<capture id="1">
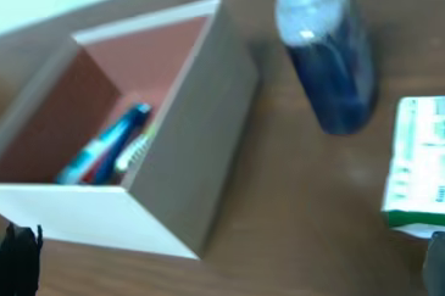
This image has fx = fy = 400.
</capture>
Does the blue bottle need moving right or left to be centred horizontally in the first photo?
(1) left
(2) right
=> 1
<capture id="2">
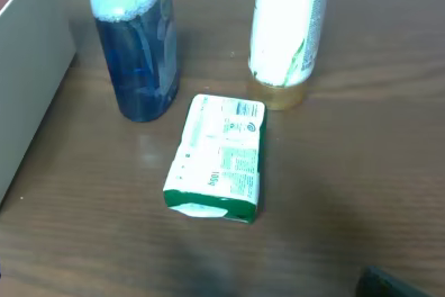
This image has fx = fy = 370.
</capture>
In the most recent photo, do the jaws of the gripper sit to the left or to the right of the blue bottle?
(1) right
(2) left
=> 1
